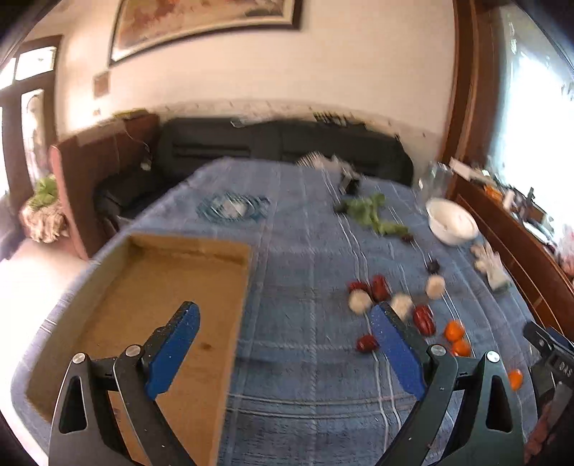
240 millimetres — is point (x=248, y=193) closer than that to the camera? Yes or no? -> No.
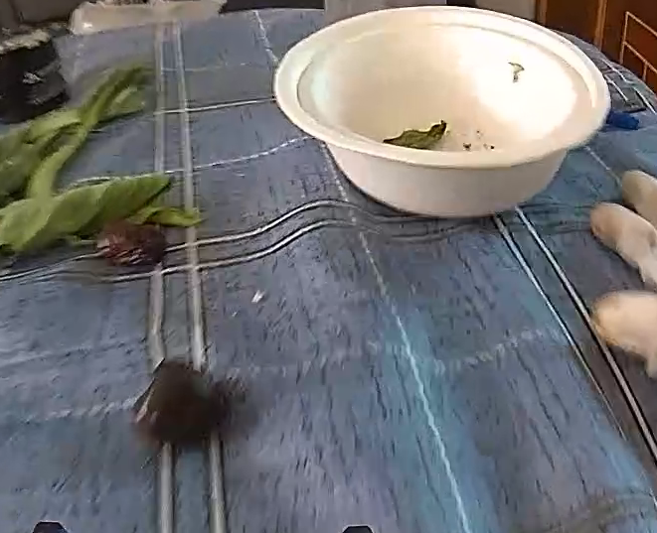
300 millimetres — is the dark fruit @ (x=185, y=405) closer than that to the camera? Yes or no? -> Yes.
